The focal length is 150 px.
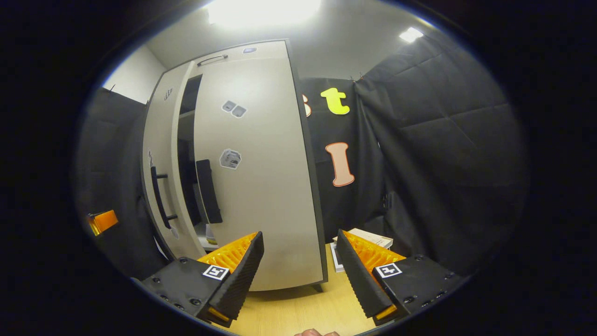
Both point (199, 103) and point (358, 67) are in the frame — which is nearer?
point (199, 103)

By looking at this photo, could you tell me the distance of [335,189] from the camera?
893mm

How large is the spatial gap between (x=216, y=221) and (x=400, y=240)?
108.0 cm

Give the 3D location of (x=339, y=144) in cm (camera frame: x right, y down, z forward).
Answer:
(26.0, -19.7, 91.3)

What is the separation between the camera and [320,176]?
872mm

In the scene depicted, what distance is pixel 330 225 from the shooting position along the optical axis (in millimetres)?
884

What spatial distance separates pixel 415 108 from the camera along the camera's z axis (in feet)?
1.681

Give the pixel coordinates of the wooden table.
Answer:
[298, 312]

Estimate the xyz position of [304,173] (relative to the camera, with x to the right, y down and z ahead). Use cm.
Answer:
(1.2, 0.6, 31.5)

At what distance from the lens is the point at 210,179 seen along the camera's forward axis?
0.209 m

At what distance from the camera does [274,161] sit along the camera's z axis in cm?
28.9

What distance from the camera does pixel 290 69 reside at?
1.012 feet

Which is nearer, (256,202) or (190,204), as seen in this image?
(256,202)

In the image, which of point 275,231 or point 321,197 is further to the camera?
point 321,197

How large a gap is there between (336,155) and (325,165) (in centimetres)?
10.6

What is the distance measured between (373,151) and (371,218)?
1.771ft

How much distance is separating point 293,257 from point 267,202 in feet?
0.566

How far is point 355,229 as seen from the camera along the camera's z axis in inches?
28.86
